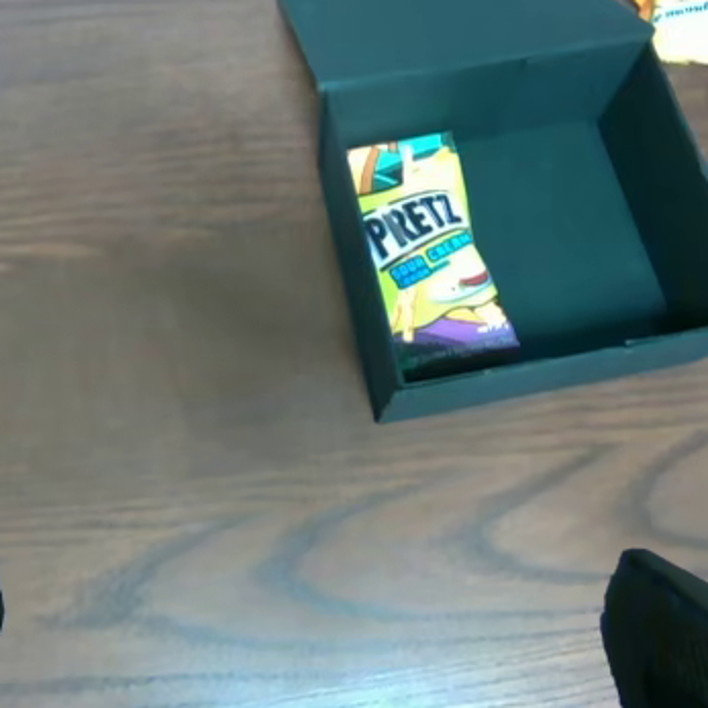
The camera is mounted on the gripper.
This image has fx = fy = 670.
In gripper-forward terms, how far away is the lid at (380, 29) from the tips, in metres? 0.386 metres.
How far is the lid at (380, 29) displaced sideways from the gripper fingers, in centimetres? That's 5.1 centimetres right.
